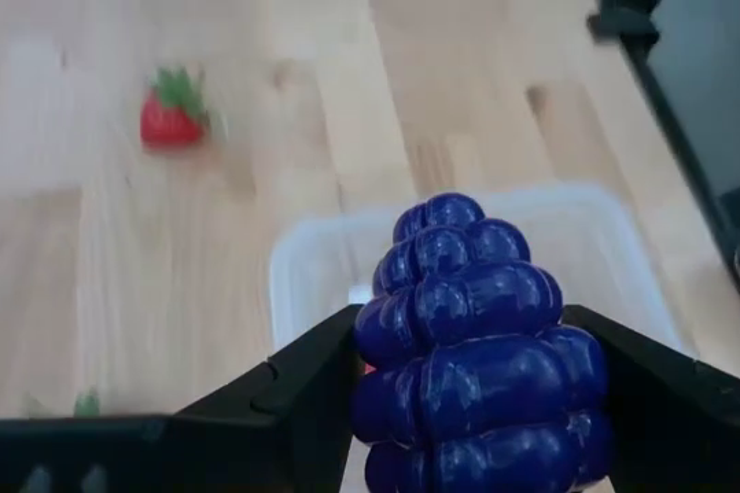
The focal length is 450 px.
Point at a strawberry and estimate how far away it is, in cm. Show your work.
Pixel: (173, 122)
Edge pixels: (174, 72), (174, 146)
Size in the image = 146 − 72 = 74 px
True size ≈ 4.3 cm
Distance = focal length × true size ÷ size in the image = 450 × 4.3 ÷ 74 = 26.1 cm
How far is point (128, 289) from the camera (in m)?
0.227
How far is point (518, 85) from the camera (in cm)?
31.1
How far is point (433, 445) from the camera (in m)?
0.072
